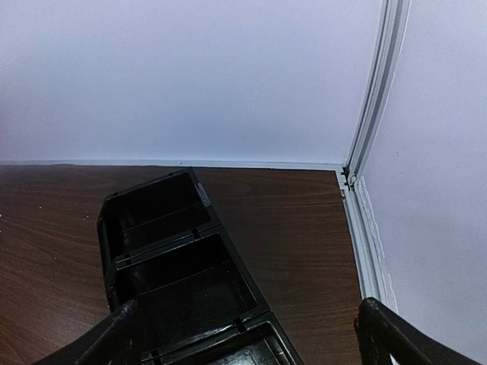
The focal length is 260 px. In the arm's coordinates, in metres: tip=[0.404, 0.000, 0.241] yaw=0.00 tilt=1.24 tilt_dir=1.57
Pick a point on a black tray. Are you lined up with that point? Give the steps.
Black tray: pixel (153, 213)
Going straight down, the gripper lands: below the picture
Error right in the picture ≈ -0.159 m
Error up in the picture ≈ 0.228 m
Picture right, in the arm's axes = (cos(yaw), sin(yaw)) = (cos(0.00), sin(0.00)) = (1.000, 0.000)
Picture up, in the arm's axes = (-sin(yaw), cos(yaw)) = (0.000, 1.000)
Move = error right × picture right + error up × picture up = -0.159 × (1.000, 0.000) + 0.228 × (0.000, 1.000) = (-0.159, 0.228) m
Goal = tip + move = (0.404, 0.000) + (-0.159, 0.228) = (0.245, 0.228) m
Length of the move = √((-0.159)² + 0.228²) = 0.278 m
Lined up (within 0.02 m)? 0.278 ≥ 0.02, so no
